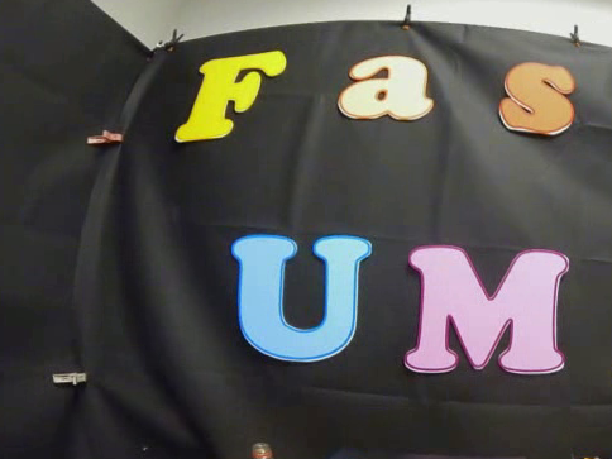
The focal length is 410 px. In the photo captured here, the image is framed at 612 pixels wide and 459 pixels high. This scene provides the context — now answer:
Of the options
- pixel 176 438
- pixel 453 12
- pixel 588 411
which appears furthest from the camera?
pixel 453 12

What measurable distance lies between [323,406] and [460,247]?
0.52 meters

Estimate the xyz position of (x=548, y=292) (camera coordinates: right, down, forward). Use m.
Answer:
(0.523, 0.153, 0.781)

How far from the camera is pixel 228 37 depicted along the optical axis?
125.2 centimetres

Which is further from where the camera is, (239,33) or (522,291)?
(239,33)

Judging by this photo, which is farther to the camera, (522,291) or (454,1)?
(454,1)

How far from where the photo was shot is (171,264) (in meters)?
1.06

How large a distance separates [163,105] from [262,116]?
38.6 cm

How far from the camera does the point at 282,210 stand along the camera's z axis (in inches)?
39.75

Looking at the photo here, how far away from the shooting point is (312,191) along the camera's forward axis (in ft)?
3.29

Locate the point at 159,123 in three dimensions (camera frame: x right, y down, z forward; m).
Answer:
(-0.487, -0.378, 1.203)

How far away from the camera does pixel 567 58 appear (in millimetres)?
944

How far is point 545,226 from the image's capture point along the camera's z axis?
82.9 centimetres

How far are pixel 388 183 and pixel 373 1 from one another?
0.80 metres

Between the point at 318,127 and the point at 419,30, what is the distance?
46.2 cm

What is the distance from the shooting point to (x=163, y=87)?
4.109 ft

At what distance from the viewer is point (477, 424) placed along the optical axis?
749mm

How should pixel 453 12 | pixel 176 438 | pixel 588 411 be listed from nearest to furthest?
1. pixel 588 411
2. pixel 176 438
3. pixel 453 12

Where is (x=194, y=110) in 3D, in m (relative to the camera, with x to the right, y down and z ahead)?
(-0.367, -0.403, 1.176)

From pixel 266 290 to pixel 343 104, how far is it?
0.57 meters

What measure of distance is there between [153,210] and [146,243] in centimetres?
10.1

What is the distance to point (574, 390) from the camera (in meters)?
0.70

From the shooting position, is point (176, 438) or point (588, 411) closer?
point (588, 411)
